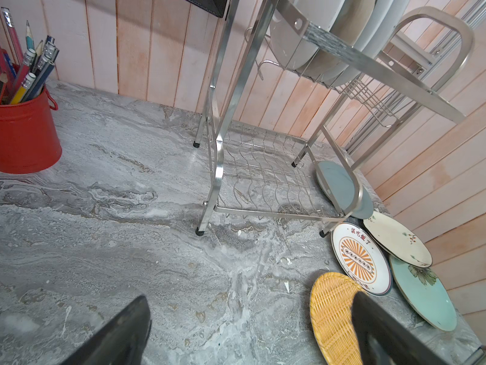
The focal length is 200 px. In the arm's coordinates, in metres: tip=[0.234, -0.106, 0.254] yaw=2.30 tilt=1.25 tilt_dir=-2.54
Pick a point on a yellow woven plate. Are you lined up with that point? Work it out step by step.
Yellow woven plate: at (333, 290)
Spot straight below the gripper: below the picture
Error right in the picture: about 0.286 m
Error up in the picture: about 0.116 m
Picture right, in the arm's axes = (cos(yaw), sin(yaw)) = (cos(2.30), sin(2.30)) = (-0.666, 0.746)
Picture up, in the arm's axes = (-sin(yaw), cos(yaw)) = (-0.746, -0.666)
Move = error right * picture right + error up * picture up = 0.286 * (-0.666, 0.746) + 0.116 * (-0.746, -0.666) = (-0.277, 0.136) m
Target = tip + move = (0.234, -0.106) + (-0.277, 0.136) = (-0.043, 0.030) m
Distance to move = sqrt((-0.277)^2 + 0.136^2) = 0.309 m
Lined up (within 0.02 m)? 0.309 >= 0.02, so no
